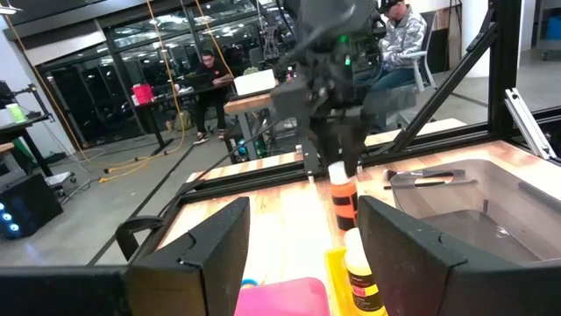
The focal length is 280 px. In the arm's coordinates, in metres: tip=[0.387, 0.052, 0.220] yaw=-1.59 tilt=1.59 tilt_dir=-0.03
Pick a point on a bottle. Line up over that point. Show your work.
Bottle: pixel (344, 187)
Spot straight below the gripper: below the picture
Offset right in the picture ≈ 0.043 m
Offset up in the picture ≈ 0.231 m
Picture right, in the arm's axes = (cos(yaw), sin(yaw)) = (cos(-1.59), sin(-1.59)) = (-0.019, -1.000)
Picture up, in the arm's axes = (-sin(yaw), cos(yaw)) = (1.000, -0.019)
Move = offset right · picture right + offset up · picture up = 0.043 · (-0.019, -1.000) + 0.231 · (1.000, -0.019) = (0.230, -0.047) m
Target = tip + move = (0.387, 0.052) + (0.230, -0.047) = (0.617, 0.005) m
Distance to move = √(0.230² + (-0.047)²) = 0.235 m
Already lined up (within 0.02 m)? 0.235 ≥ 0.02, so no
